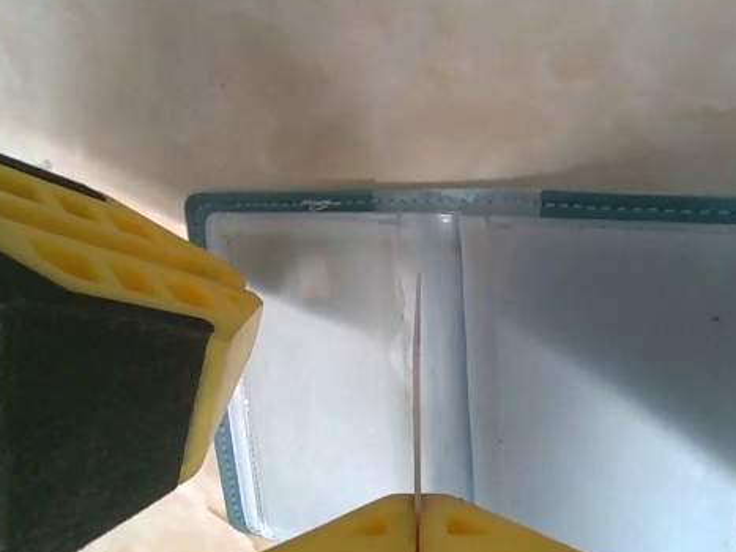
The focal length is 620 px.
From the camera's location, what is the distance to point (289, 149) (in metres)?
0.158

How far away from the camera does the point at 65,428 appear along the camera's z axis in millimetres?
95

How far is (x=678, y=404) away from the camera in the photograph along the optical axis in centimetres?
12.6

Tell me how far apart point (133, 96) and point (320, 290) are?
0.262 ft

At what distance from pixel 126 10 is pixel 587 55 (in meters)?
0.123

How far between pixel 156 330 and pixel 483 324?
0.244 feet

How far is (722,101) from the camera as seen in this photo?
0.363 feet

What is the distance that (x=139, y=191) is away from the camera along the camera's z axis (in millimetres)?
186

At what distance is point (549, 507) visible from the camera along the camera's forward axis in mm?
146

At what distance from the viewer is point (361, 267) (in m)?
0.148

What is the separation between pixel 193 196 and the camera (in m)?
0.176

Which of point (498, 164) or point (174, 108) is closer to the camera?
point (498, 164)

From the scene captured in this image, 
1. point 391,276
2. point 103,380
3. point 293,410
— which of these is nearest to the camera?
point 103,380

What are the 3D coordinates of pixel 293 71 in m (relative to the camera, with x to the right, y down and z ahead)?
(-0.018, -0.049, 0.153)

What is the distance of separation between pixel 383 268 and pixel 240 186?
49 millimetres

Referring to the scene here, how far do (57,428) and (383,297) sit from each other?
74 mm

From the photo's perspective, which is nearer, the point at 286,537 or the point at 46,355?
the point at 46,355

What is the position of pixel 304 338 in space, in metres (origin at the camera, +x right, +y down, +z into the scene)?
(-0.016, 0.016, 0.160)

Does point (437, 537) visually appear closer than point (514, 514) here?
Yes

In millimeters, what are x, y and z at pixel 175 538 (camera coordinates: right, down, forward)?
(-66, 91, 217)

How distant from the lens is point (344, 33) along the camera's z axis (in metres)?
0.144

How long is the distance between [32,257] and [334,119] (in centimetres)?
7.7

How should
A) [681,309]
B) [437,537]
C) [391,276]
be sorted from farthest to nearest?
[391,276], [681,309], [437,537]
